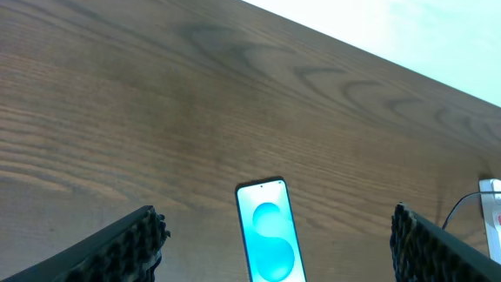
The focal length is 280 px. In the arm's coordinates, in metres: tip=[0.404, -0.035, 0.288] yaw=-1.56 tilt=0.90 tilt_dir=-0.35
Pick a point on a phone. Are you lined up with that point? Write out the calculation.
Phone: at (273, 254)
Where the gripper would land if lowered vertically: (181, 230)
Offset right in the picture ≈ 0.120 m
Offset up in the picture ≈ -0.029 m
Picture right, in the arm's axes = (cos(yaw), sin(yaw)) = (cos(-1.56), sin(-1.56)) = (0.011, -1.000)
Picture up, in the arm's axes = (-sin(yaw), cos(yaw)) = (1.000, 0.011)
Move = offset right × picture right + offset up × picture up = 0.120 × (0.011, -1.000) + (-0.029) × (1.000, 0.011) = (-0.028, -0.120) m
New position = tip + move = (0.404, -0.035) + (-0.028, -0.120) = (0.376, -0.155) m
Distance to move = √((-0.028)² + (-0.120)²) = 0.123 m
Lined up (within 0.02 m)? 0.123 ≥ 0.02, so no
